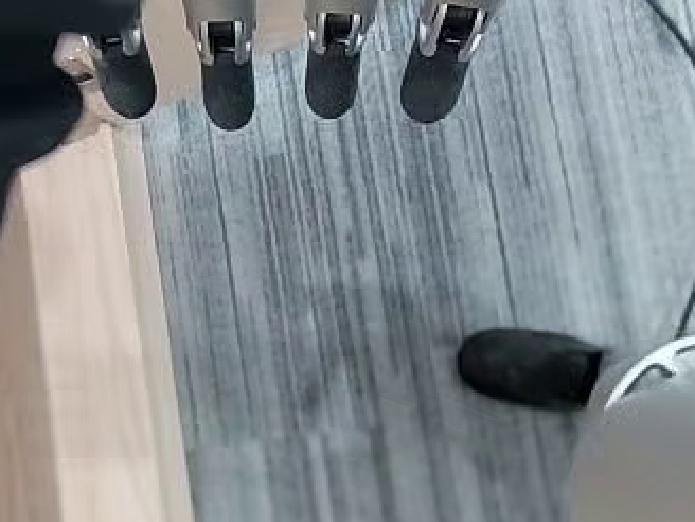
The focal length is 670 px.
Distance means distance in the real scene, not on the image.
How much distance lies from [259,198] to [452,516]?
0.35 meters

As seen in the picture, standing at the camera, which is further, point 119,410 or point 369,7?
point 119,410

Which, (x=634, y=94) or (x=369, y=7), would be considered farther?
(x=634, y=94)

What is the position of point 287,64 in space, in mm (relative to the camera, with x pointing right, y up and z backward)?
(-61, 200, -678)

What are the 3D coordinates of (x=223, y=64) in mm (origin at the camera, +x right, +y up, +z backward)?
(-33, 52, -174)

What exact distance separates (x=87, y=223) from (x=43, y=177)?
70 millimetres

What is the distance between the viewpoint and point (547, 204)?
25.41 inches

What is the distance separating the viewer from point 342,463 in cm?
65.5

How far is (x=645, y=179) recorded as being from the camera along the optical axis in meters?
0.64

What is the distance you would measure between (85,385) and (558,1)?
564mm

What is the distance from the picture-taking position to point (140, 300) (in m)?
0.63

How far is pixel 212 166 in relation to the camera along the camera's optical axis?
2.238ft

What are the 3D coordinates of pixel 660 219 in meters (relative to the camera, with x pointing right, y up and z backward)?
(0.257, 0.036, -0.637)

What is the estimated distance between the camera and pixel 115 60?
0.15m

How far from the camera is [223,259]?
676mm

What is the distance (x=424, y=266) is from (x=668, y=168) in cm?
21.3

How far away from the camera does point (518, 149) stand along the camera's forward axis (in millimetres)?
650

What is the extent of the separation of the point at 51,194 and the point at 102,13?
0.62m

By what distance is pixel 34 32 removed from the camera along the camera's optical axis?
5.6 centimetres

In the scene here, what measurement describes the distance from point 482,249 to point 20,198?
45.2cm
